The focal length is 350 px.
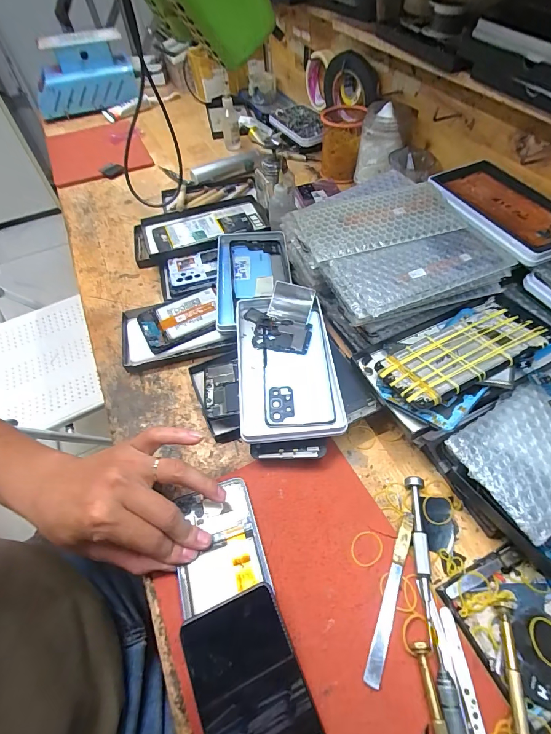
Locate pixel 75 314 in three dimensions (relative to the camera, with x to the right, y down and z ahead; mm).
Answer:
(-486, -128, 854)

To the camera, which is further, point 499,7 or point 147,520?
point 499,7

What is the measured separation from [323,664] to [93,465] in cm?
23.4

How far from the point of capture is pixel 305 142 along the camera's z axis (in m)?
0.710

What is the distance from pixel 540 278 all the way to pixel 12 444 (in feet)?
1.830

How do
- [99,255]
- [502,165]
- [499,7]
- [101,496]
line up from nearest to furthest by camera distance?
[101,496]
[499,7]
[502,165]
[99,255]

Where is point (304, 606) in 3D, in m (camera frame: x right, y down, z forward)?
(0.024, 0.194, 0.285)

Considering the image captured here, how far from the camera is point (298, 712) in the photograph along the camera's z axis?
72.7 cm

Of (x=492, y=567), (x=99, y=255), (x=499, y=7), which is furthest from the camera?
(x=99, y=255)

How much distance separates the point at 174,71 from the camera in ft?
2.851

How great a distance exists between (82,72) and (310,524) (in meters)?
0.993

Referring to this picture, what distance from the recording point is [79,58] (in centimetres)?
74.3

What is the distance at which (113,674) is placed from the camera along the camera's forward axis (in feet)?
1.181

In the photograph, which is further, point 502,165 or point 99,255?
point 99,255

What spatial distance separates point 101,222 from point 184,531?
536mm

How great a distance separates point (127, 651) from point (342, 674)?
270mm

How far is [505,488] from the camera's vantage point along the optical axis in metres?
0.274

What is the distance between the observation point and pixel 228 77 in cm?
81.8

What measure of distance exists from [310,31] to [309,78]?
71mm

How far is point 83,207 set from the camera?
620 mm

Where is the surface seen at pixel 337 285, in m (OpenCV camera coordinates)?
(0.064, -0.084, 0.363)

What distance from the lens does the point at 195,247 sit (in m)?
0.528

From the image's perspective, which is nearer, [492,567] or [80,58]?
[492,567]
